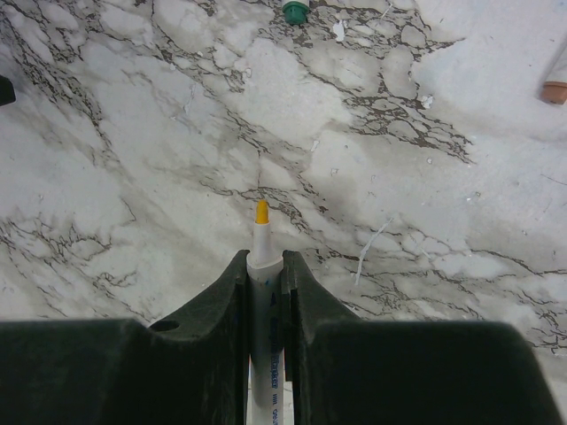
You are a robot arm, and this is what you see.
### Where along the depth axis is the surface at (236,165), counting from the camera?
19.7 cm.

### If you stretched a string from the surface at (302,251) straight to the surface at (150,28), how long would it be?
15.0 cm.

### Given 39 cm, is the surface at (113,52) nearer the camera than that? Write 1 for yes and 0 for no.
1

